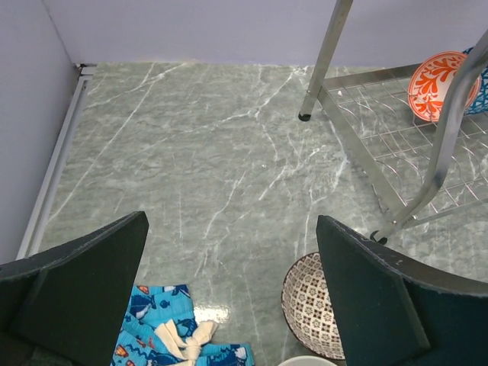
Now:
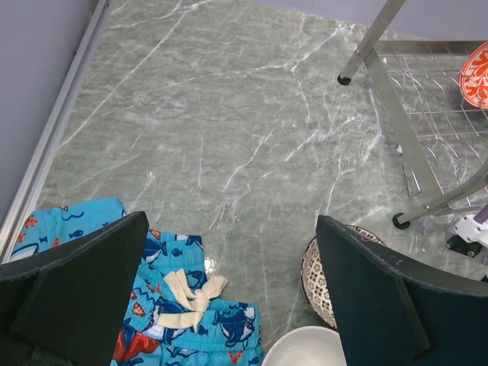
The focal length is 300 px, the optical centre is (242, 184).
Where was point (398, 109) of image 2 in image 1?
[353, 136]
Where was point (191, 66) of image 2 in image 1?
[162, 128]
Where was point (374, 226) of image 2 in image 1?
hidden
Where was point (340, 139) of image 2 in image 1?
[308, 170]
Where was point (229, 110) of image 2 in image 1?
[202, 161]
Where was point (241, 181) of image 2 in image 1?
[220, 226]
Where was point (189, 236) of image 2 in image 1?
[176, 286]
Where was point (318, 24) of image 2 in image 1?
[274, 71]
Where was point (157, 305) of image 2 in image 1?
[150, 359]
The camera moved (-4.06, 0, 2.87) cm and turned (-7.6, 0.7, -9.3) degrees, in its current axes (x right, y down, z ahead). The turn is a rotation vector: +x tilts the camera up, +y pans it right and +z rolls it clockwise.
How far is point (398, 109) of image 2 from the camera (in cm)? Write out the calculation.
Same point in image 1: (353, 136)
Lens distortion: small
With the camera's turn undone = (353, 136) rotated by (7.6, -0.7, 9.3) degrees = (361, 114)
Disparity in x = 361 - 398 = -37 px
Pixels from centre = 361 - 242 = 119 px
Depth = (focal length · move right - pixels from centre · move ahead) / disparity = (300 · (-4.06) - 119 · 2.87) / (-37) = (-1218 - 341.53) / (-37) = -1559.53 / (-37) = 42.1 cm
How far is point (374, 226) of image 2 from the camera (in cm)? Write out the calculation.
Same point in image 1: hidden, so can't triangulate
Depth by eye ≈ 41.7 cm
